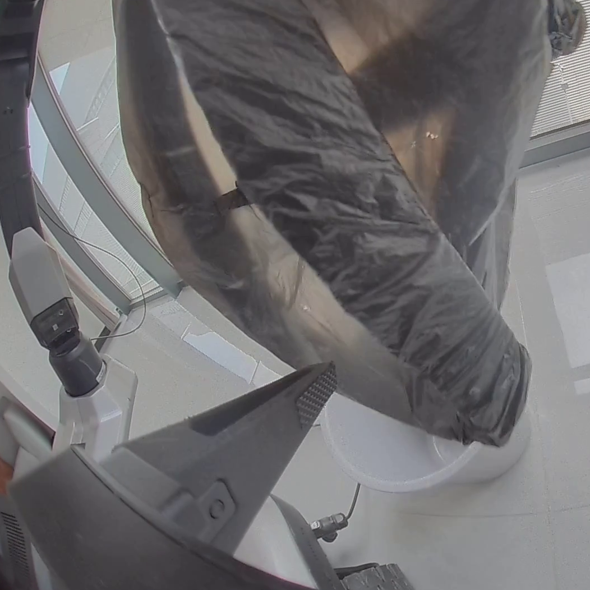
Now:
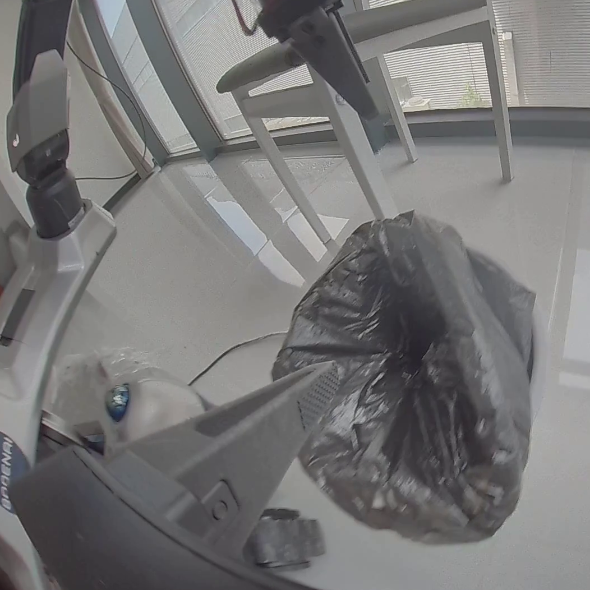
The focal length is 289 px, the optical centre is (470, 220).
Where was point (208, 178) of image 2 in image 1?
[179, 314]
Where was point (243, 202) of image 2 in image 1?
[224, 327]
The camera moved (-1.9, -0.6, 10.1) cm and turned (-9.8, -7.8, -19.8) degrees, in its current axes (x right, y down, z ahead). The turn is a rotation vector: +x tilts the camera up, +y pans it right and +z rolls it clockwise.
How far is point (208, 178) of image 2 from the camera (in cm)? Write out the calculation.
Same point in image 1: (179, 314)
Lens distortion: too large to triangulate
Estimated depth ≈ 123.6 cm
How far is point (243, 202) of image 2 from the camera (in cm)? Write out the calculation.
Same point in image 1: (224, 327)
Lens distortion: too large to triangulate
Estimated depth ≈ 94.4 cm
